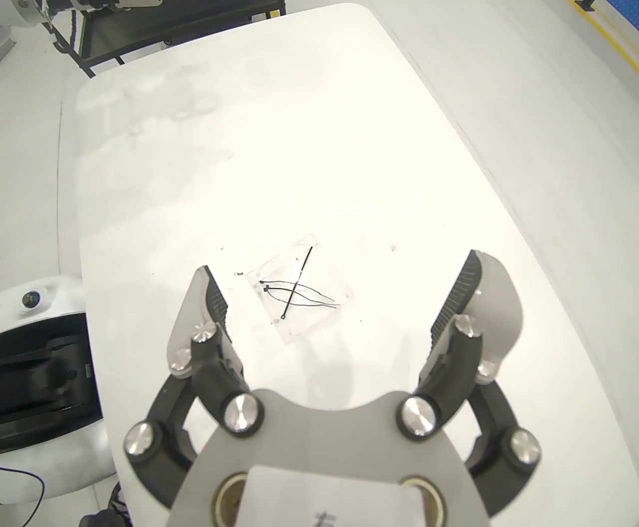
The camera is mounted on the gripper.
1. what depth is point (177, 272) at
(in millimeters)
Its depth is about 304 mm.
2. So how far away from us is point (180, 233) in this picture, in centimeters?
31.8 cm or so.
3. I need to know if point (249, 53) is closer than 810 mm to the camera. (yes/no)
Yes
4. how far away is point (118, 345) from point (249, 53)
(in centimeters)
51.3 cm or so.
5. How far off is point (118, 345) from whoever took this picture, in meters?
0.279 m, roughly.
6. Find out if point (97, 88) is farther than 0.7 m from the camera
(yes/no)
No
